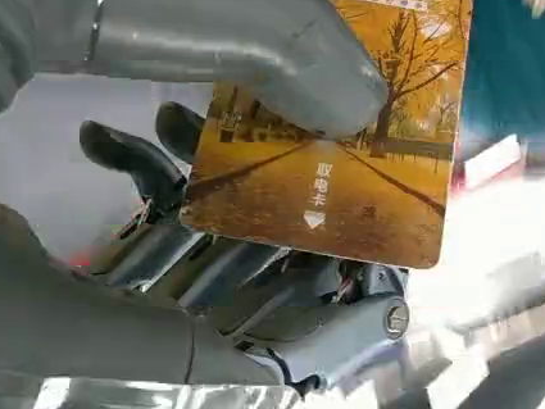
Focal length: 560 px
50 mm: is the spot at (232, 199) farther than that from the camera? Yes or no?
yes
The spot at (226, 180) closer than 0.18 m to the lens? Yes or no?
yes
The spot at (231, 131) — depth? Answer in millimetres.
Estimated at 126 mm.
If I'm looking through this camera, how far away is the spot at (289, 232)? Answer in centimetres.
That's 12.0 cm.
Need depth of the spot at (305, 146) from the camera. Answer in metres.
The spot at (305, 146) sits about 0.122 m away.
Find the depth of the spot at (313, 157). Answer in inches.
It's 4.8 in away.
